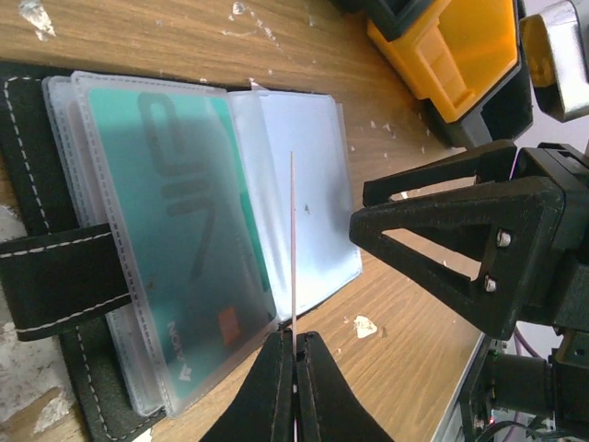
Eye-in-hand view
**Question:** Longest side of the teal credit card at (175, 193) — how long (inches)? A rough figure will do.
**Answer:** Taking its longest dimension, the teal credit card at (175, 193) measures about 4in.

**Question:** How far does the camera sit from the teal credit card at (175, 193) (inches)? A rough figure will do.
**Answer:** The distance from the camera to the teal credit card at (175, 193) is 4in.

